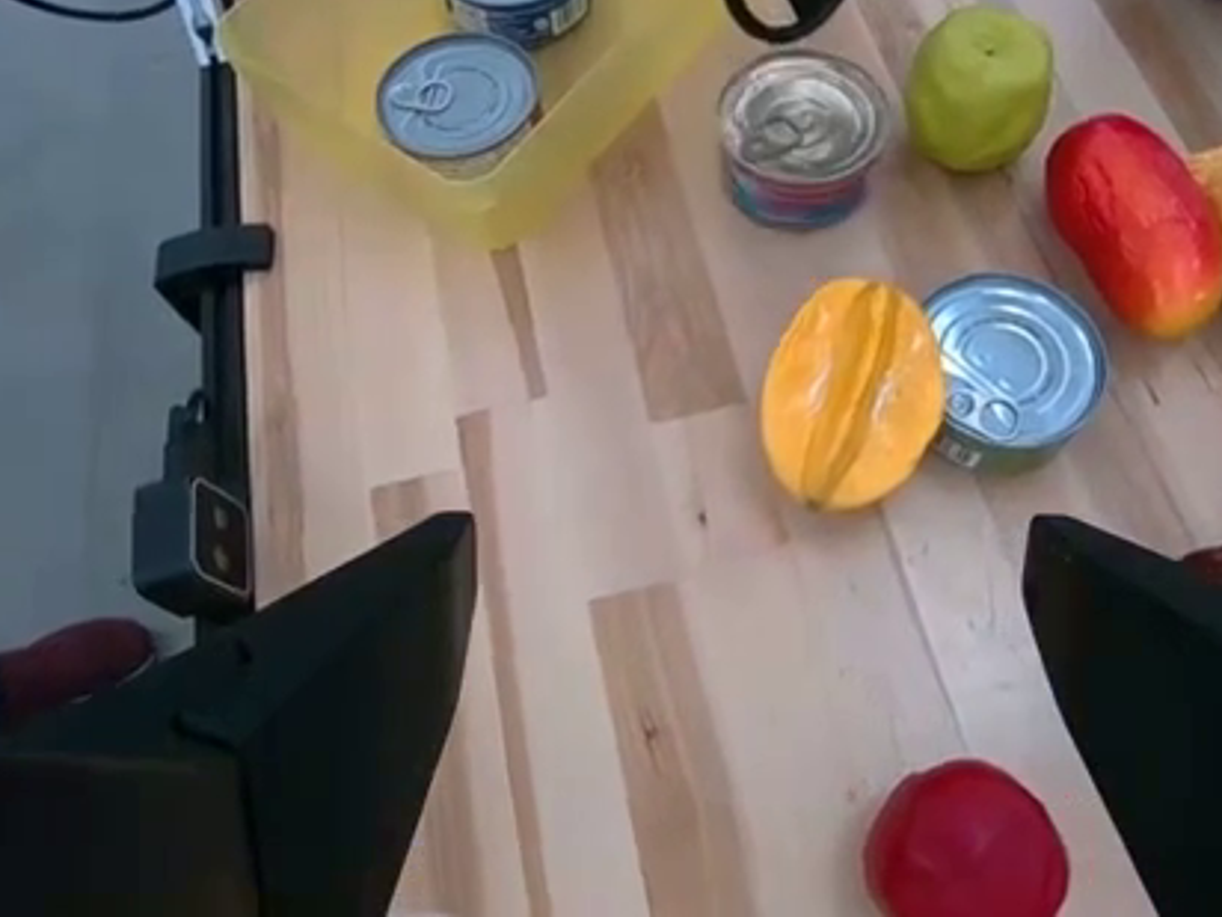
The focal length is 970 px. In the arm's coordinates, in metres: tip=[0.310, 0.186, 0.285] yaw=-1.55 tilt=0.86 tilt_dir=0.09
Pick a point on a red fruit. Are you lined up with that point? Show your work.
Red fruit: at (968, 859)
Where the gripper would land, going straight down: (744, 809)
Error right in the image ≈ 0.072 m
Error up in the image ≈ -0.020 m
Image right, in the arm's axes = (cos(yaw), sin(yaw)) = (cos(-1.55), sin(-1.55)) = (0.021, -1.000)
Image up, in the arm's axes = (-sin(yaw), cos(yaw)) = (1.000, 0.021)
Move = error right × image right + error up × image up = 0.072 × (0.021, -1.000) + (-0.020) × (1.000, 0.021) = (-0.018, -0.072) m
Target = tip + move = (0.310, 0.186) + (-0.018, -0.072) = (0.292, 0.114) m
Length of the move = √((-0.018)² + (-0.072)²) = 0.074 m
Lined up (within 0.02 m)? 0.074 ≥ 0.02, so no
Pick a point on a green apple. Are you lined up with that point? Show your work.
Green apple: at (980, 60)
Where the gripper would land, going straight down: (744, 809)
Error right in the image ≈ 0.123 m
Error up in the image ≈ 0.318 m
Image right, in the arm's axes = (cos(yaw), sin(yaw)) = (cos(-1.55), sin(-1.55)) = (0.021, -1.000)
Image up, in the arm's axes = (-sin(yaw), cos(yaw)) = (1.000, 0.021)
Move = error right × image right + error up × image up = 0.123 × (0.021, -1.000) + 0.318 × (1.000, 0.021) = (0.321, -0.116) m
Target = tip + move = (0.310, 0.186) + (0.321, -0.116) = (0.631, 0.070) m
Length of the move = √(0.321² + (-0.116)²) = 0.341 m
Lined up (within 0.02 m)? 0.341 ≥ 0.02, so no
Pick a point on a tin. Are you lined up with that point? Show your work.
Tin: at (802, 102)
Where the gripper would land, going straight down: (744, 809)
Error right in the image ≈ 0.038 m
Error up in the image ≈ 0.308 m
Image right, in the arm's axes = (cos(yaw), sin(yaw)) = (cos(-1.55), sin(-1.55)) = (0.021, -1.000)
Image up, in the arm's axes = (-sin(yaw), cos(yaw)) = (1.000, 0.021)
Move = error right × image right + error up × image up = 0.038 × (0.021, -1.000) + 0.308 × (1.000, 0.021) = (0.309, -0.032) m
Target = tip + move = (0.310, 0.186) + (0.309, -0.032) = (0.619, 0.154) m
Length of the move = √(0.309² + (-0.032)²) = 0.311 m
Lined up (within 0.02 m)? 0.311 ≥ 0.02, so no
